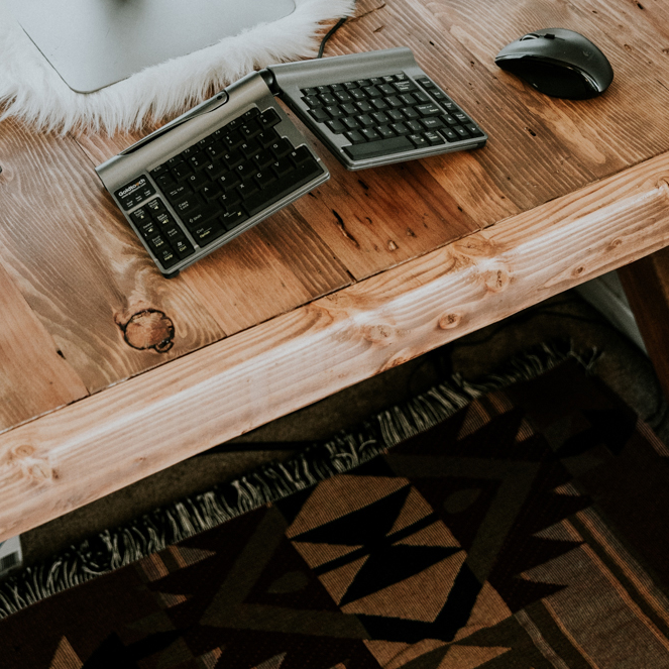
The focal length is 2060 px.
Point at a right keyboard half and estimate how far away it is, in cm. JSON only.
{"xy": [375, 107], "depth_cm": 162.6}
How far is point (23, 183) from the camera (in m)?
1.609
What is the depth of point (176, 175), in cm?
158.0
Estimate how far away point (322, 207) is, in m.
1.601
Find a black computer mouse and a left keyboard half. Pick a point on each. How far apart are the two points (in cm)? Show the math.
Black computer mouse: at (559, 65), depth ≈ 167.2 cm
Left keyboard half: at (212, 174), depth ≈ 157.6 cm
Offset in the image plane ≈ 29.1 cm
Depth offset = 167.2 - 157.6 = 9.6 cm
Total distance = √(offset in the image plane² + depth offset²) = √(29.1² + 9.6²) = 30.6 cm
